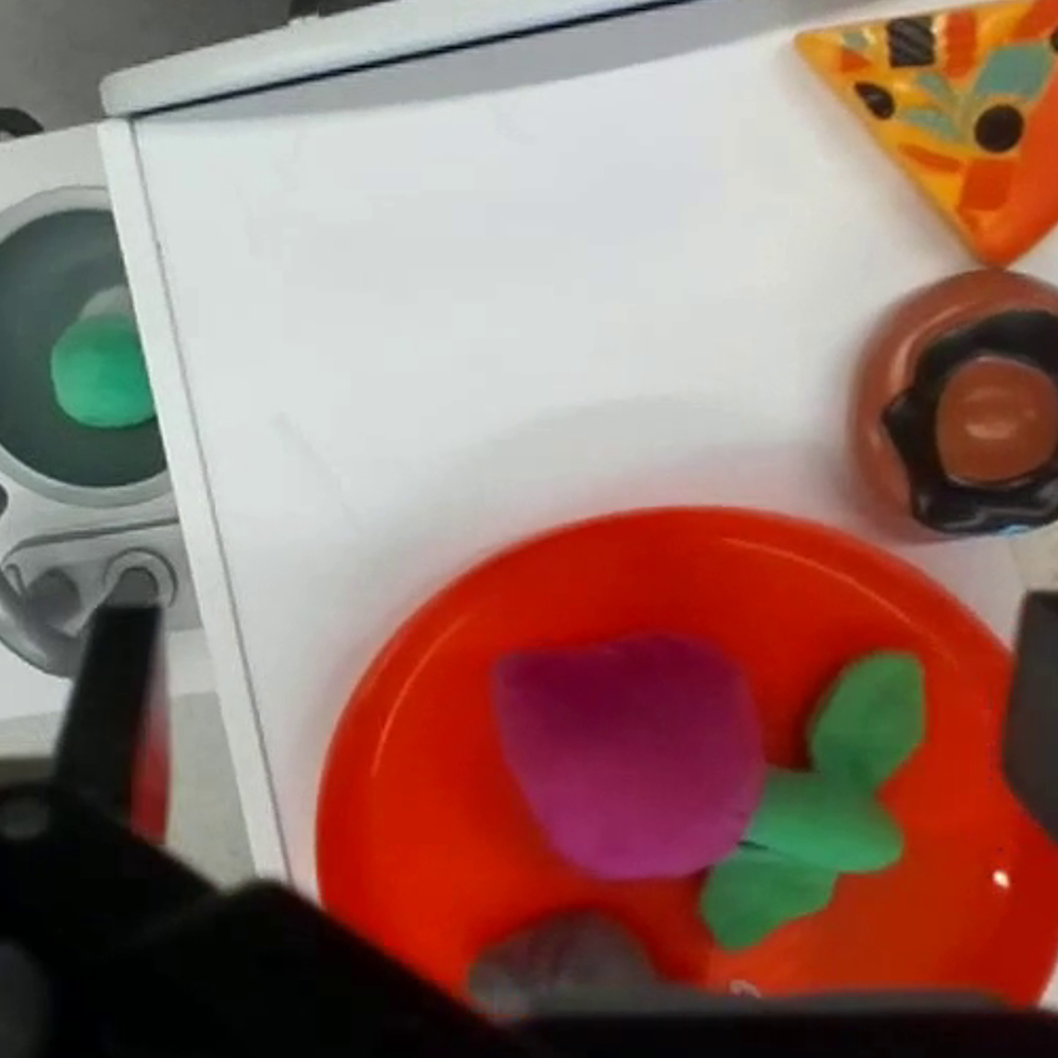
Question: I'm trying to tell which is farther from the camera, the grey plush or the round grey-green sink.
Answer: The round grey-green sink

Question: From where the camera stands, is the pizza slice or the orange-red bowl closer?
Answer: The pizza slice

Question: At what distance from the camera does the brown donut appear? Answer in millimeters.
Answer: 343 mm

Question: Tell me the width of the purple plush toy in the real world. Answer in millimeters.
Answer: 59 mm

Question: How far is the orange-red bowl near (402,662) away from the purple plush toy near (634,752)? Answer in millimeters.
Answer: 63 mm

